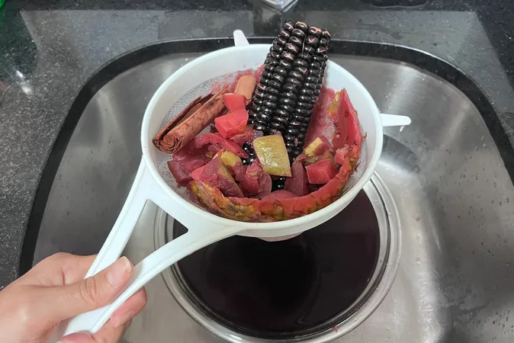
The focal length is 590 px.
**Question:** Give me the depth of the cinnamon stick near x=189, y=123. Report lengths in inches. Number only.
**Answer:** 18.0

**Question:** Could you work out the distance between the cinnamon stick near x=189, y=123 and the white plastic strainer near x=194, y=214? Report lengths in inches. Number only.
**Answer:** 3.3

**Question:** Give me the direct distance from the point at x=508, y=294 to the pineapple chunk near x=272, y=155. Report lengths in inches. Number only.
**Answer:** 8.5

**Question:** how far is it the point at x=490, y=284 to the point at x=486, y=280
Report lengths in inches. Number only.
**Answer:** 0.2

